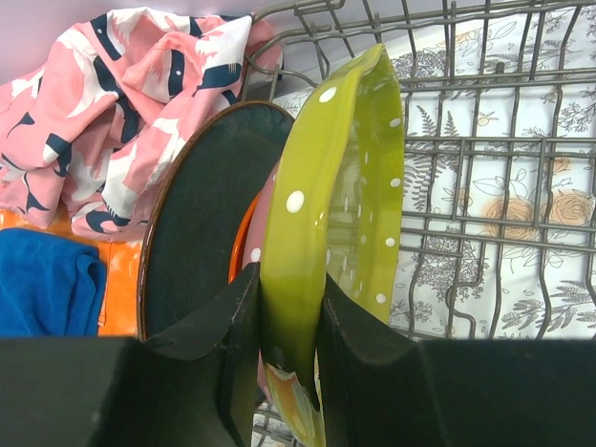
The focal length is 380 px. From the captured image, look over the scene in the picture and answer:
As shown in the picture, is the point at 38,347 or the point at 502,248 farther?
the point at 502,248

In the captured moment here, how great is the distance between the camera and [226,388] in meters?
0.073

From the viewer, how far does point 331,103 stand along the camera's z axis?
0.417 ft

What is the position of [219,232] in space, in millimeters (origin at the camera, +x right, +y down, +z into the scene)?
(-48, 6, 227)

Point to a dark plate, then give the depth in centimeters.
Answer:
[197,220], 20.8 centimeters

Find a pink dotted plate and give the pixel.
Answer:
(263, 224)

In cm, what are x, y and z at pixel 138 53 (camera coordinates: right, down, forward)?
(-14.3, -15.2, 33.0)

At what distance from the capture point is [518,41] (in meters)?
0.324

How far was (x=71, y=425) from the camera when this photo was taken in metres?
0.029

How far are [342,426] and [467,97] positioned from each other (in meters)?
0.333

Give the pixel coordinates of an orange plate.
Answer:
[239,251]

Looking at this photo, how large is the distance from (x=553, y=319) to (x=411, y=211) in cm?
13.3

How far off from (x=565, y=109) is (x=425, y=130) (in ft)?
0.350

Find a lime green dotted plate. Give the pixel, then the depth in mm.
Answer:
[340, 206], 215 mm

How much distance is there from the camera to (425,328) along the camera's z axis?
0.311 meters

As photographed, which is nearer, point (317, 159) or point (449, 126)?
point (317, 159)

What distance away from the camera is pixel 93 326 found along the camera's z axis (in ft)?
1.229

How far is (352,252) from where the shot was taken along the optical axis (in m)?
0.233

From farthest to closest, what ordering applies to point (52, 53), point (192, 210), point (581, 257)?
point (52, 53) > point (581, 257) > point (192, 210)

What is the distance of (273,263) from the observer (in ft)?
0.384

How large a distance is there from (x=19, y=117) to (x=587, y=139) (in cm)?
47.7
